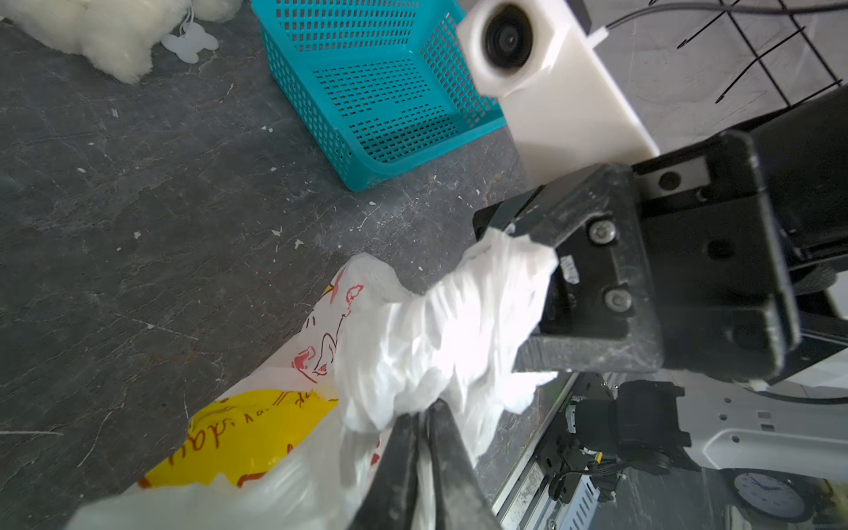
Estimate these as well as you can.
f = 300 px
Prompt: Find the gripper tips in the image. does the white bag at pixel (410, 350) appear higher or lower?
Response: In the image, the white bag at pixel (410, 350) appears higher than the gripper tips.

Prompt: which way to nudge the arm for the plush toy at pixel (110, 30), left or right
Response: I'd say left.

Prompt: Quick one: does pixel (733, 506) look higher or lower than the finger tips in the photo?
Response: In the photo, pixel (733, 506) appears lower than the finger tips.

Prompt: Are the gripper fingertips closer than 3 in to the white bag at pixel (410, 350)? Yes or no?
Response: Yes.

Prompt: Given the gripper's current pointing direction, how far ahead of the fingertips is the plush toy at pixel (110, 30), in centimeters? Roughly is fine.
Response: That'd be 25 cm.

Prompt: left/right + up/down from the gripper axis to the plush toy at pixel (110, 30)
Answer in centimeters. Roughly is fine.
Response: You'd move 28 cm to the left and 13 cm up.

